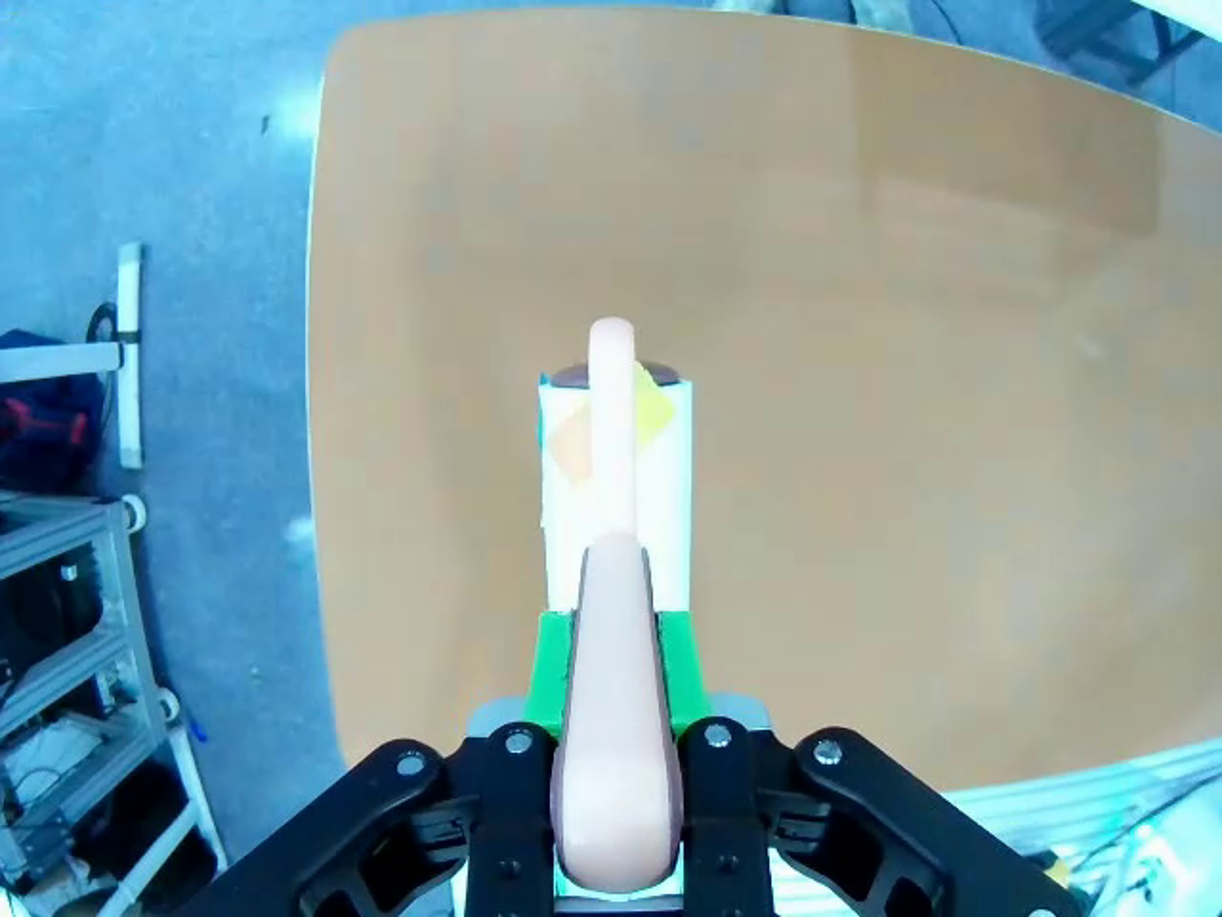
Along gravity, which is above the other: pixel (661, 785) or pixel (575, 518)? pixel (661, 785)
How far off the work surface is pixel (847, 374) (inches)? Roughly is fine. 0 inches
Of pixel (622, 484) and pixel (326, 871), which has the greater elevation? pixel (326, 871)
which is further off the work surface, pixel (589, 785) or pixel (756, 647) pixel (589, 785)
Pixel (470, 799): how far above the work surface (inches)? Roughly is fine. 14 inches
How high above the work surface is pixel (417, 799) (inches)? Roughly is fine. 14 inches
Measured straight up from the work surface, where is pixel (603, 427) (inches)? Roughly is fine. 11 inches
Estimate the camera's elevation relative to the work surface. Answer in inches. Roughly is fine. 18 inches
